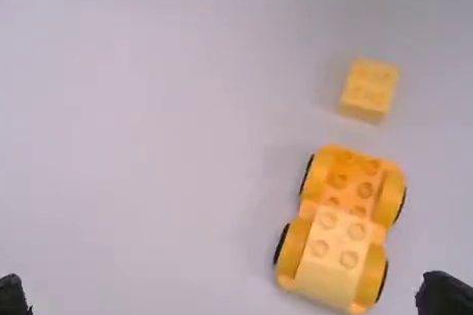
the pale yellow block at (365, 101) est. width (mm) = 32
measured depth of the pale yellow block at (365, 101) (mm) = 272
